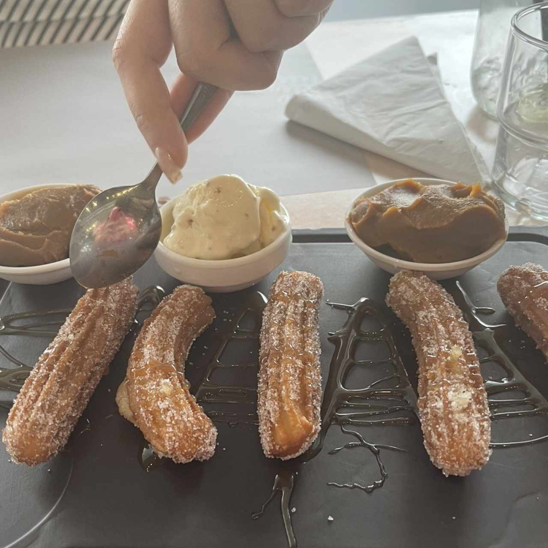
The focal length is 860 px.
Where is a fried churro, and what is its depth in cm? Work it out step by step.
Pixel: (444, 373)
Endpoints: (416, 272), (470, 471)
Size in pixels = √((470 − 416)² + (471 − 272)²) = 206 px
Actual size ≈ 8.3 cm
Distance = focal length × actual size ÷ size in pixels = 860 × 8.3 ÷ 206 = 34.7 cm
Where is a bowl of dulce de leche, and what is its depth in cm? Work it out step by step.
Pixel: (427, 226)
Endpoints: (344, 222), (507, 229)
Size in pixels = √((507 − 344)² + (229 − 222)²) = 163 px
Actual size ≈ 7.4 cm
Distance = focal length × actual size ÷ size in pixels = 860 × 7.4 ÷ 163 = 39.0 cm
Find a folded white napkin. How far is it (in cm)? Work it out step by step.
Pixel: (394, 113)
Endpoints: (320, 84), (486, 168)
Size in pixels = √((486 − 320)² + (168 − 84)²) = 186 px
Actual size ≈ 11.4 cm
Distance = focal length × actual size ÷ size in pixels = 860 × 11.4 ÷ 186 = 52.7 cm
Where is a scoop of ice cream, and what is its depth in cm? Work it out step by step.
Pixel: (224, 219)
Endpoints: (171, 228), (281, 209)
Size in pixels = √((281 − 171)² + (228 − 209)²) = 112 px
Actual size ≈ 5.1 cm
Distance = focal length × actual size ÷ size in pixels = 860 × 5.1 ÷ 112 = 39.2 cm
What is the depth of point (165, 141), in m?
0.365
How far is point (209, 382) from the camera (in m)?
0.369
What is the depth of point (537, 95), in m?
0.449
